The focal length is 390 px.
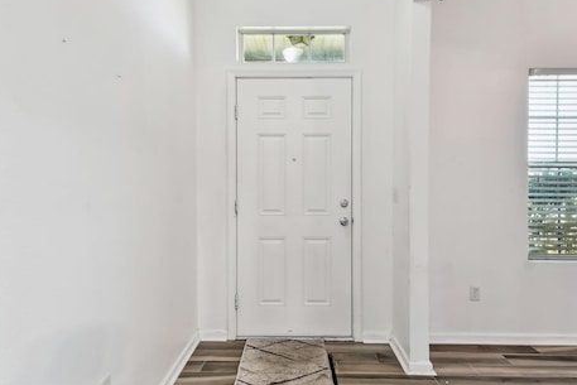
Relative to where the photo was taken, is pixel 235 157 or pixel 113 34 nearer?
pixel 113 34

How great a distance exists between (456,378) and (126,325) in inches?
77.2

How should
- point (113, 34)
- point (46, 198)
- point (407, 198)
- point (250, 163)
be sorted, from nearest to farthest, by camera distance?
point (46, 198), point (113, 34), point (407, 198), point (250, 163)

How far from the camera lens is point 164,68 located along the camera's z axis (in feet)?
7.45

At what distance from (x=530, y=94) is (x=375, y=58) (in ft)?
3.91

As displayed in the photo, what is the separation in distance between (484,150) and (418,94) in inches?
32.4

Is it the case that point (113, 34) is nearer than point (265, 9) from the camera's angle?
Yes

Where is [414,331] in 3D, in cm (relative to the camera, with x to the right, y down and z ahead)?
(81, 89, 246)

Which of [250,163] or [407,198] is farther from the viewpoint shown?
[250,163]

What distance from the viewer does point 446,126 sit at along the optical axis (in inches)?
114

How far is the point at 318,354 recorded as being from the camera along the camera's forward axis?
272 centimetres

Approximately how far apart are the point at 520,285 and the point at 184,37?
9.96ft

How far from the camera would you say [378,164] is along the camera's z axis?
293 cm

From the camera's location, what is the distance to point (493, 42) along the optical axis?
2.87m

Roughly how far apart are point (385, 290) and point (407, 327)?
434mm

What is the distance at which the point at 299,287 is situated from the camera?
9.85 feet

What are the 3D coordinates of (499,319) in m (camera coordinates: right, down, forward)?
(1.60, 0.96, 2.90)

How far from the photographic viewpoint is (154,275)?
2.09m

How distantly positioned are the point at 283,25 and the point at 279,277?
6.31 ft

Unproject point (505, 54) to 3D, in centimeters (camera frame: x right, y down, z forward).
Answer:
(162, -103, 286)

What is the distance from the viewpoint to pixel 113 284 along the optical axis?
1.60 meters

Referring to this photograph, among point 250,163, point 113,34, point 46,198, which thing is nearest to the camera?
point 46,198

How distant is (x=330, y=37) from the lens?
303 cm
